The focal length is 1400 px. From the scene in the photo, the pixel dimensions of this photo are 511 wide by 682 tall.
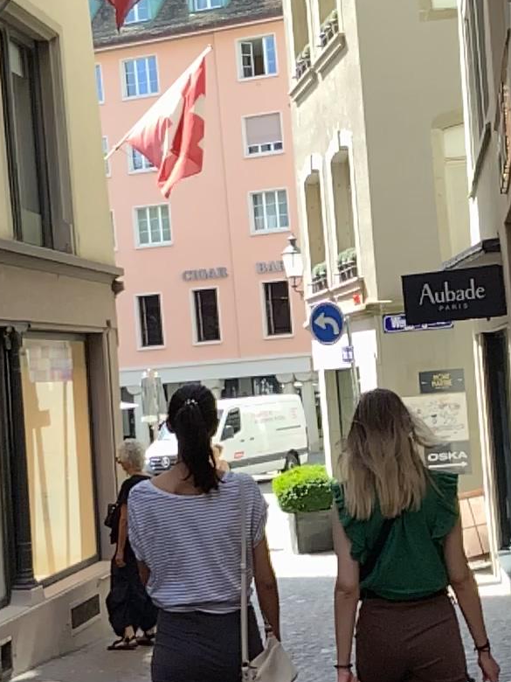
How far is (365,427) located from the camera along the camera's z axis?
4.16 metres

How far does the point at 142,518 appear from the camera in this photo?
4.17 metres

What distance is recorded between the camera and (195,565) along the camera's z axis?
13.5ft

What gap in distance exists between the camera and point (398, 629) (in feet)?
13.8
